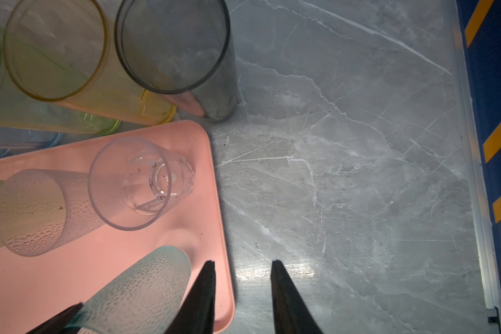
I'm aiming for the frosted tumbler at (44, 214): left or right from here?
Left.
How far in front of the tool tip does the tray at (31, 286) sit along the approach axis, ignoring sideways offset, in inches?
4.3 inches.
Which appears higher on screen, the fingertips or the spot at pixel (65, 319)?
The fingertips.
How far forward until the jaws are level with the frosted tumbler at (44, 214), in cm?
7.5 centimetres.
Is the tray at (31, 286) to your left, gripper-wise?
Yes.
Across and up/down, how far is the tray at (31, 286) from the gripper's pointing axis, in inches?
12.8 inches to the left, 7.5 inches down.
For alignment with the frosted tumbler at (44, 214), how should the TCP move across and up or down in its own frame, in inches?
7.6 inches to the left, 1.2 inches down.
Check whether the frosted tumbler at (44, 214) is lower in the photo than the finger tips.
No.
